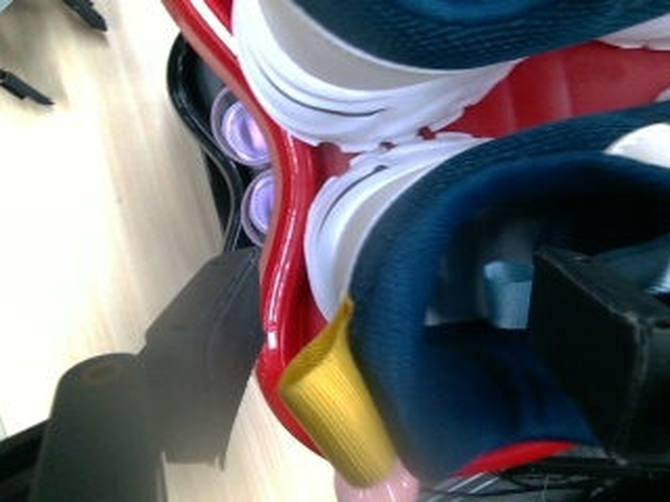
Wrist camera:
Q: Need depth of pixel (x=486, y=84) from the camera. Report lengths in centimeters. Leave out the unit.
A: 15
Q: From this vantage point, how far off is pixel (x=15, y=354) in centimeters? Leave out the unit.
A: 43
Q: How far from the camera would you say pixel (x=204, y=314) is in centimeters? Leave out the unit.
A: 8
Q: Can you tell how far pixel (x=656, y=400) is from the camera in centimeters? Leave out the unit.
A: 7
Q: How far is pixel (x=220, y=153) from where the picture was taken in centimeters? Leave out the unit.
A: 36
